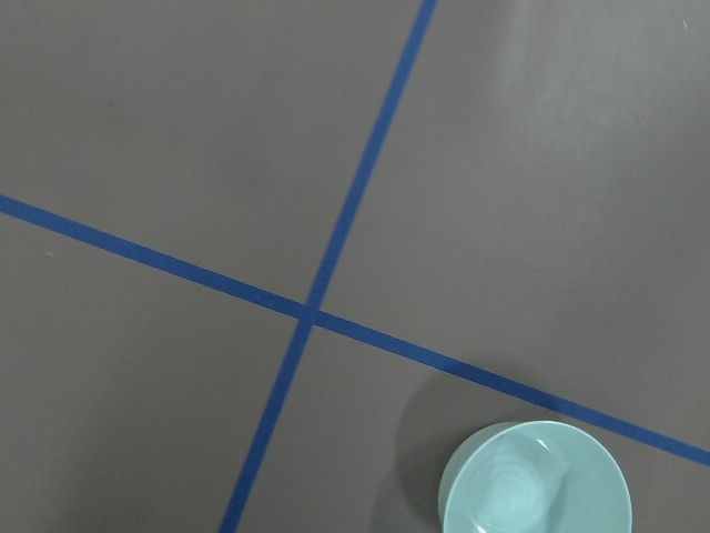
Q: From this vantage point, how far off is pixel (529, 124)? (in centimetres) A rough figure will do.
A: 33
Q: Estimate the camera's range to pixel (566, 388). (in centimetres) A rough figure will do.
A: 33
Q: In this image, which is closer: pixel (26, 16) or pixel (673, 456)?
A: pixel (26, 16)
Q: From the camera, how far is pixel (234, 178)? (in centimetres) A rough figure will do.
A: 30
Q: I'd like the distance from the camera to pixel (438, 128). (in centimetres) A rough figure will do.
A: 32
